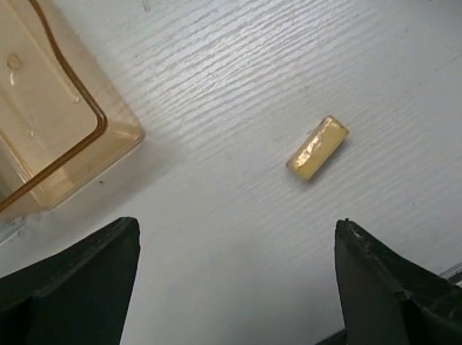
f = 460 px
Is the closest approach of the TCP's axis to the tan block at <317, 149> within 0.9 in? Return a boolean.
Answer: False
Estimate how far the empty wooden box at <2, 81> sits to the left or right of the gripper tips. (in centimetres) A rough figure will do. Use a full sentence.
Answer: Laterally, the empty wooden box at <2, 81> lies away from the gripper tips by 13 cm to the left.
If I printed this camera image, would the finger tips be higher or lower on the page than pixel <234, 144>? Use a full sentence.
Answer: In the camera image, the finger tips appear lower than pixel <234, 144>.
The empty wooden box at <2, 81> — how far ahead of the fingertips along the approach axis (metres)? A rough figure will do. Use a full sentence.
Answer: Looking down the gripper's axis, the fingertips are behind the empty wooden box at <2, 81> by 0.12 m.
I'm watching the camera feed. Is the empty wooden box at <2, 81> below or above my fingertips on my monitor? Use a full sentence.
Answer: In the shot, the empty wooden box at <2, 81> is above the fingertips.
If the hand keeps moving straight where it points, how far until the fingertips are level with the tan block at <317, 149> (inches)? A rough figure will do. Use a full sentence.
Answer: The gripper's remaining advance to be level with the tan block at <317, 149> is 3 in.
